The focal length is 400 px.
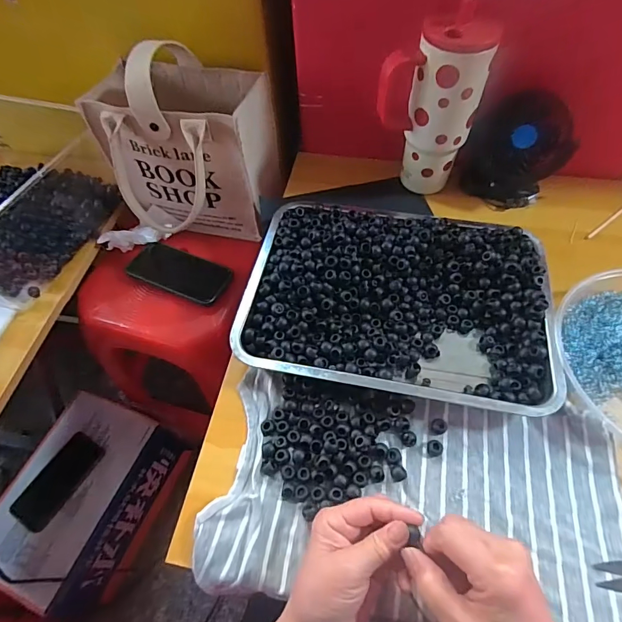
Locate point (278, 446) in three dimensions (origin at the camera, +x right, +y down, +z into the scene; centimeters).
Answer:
(-3.3, 13.9, 41.5)

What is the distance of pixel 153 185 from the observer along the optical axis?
626 mm

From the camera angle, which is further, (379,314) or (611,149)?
(611,149)

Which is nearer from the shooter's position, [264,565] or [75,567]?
[264,565]

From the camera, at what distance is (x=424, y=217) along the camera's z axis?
514 mm

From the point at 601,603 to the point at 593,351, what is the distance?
236 mm

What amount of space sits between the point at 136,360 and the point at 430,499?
676 mm

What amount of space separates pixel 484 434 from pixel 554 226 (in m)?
0.328

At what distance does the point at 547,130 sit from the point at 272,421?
0.483 m

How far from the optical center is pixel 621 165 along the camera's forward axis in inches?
23.86

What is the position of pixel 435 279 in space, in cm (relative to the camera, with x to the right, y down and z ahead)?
(15.1, -3.8, 48.9)

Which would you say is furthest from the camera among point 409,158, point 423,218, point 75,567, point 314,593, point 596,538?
point 75,567

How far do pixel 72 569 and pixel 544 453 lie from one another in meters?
0.742

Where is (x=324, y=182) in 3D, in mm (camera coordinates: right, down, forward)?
(21, -203, 642)

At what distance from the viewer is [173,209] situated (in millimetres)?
653

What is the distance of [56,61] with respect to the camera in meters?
0.830

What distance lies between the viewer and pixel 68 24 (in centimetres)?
82.2

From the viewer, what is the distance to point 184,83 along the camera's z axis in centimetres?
57.7

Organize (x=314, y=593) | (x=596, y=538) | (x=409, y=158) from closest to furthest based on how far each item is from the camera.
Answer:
(x=314, y=593) < (x=596, y=538) < (x=409, y=158)

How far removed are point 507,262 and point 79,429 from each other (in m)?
0.798

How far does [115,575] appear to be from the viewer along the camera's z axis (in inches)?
30.84

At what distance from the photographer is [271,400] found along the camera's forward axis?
44.5cm

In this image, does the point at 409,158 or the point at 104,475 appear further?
the point at 104,475
